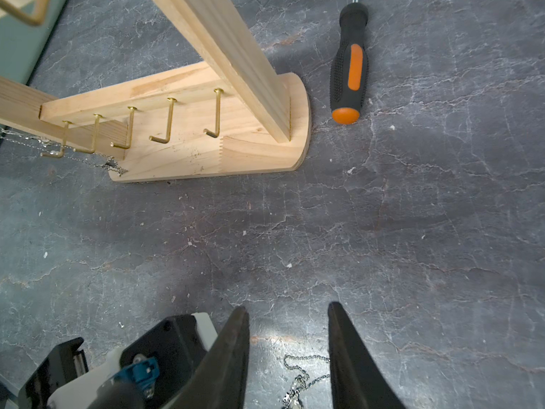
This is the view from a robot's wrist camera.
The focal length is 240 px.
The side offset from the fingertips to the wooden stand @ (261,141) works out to 2.5 cm left.
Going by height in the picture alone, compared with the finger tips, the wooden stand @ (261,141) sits higher.
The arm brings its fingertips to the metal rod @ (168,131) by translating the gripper 8.7 cm left, 4.5 cm up and 11.2 cm forward.
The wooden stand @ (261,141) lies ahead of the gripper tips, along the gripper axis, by 16.5 cm.
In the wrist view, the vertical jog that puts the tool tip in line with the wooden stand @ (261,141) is 2.2 cm up.
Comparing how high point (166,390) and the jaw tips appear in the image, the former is lower.
